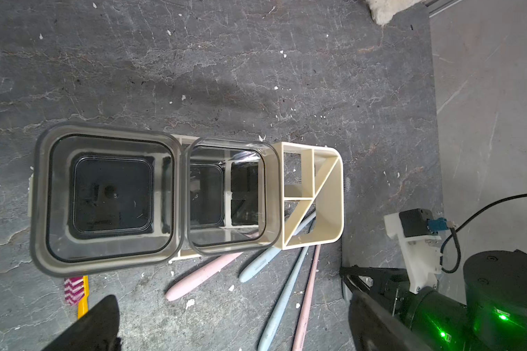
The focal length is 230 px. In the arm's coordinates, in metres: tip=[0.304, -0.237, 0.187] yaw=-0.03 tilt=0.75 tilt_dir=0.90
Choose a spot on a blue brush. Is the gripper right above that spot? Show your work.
Blue brush: pixel (257, 267)
Where the gripper would land: (156, 246)
Gap right in the picture ~ 0.123 m
Gap up in the picture ~ -0.034 m
Picture right, in the arm's axes = (cos(yaw), sin(yaw)) = (cos(-0.03), sin(-0.03)) = (1.000, -0.030)
Picture up, in the arm's axes = (-sin(yaw), cos(yaw)) = (0.030, 1.000)
Move = gap right * picture right + gap up * picture up = 0.123 * (1.000, -0.030) + (-0.034) * (0.030, 1.000) = (0.122, -0.038) m
Goal = tip + move = (0.304, -0.237) + (0.122, -0.038) = (0.426, -0.275) m
Length of the move = sqrt(0.122**2 + (-0.038)**2) = 0.128 m
Lined up (within 0.02 m)? 0.128 >= 0.02, so no
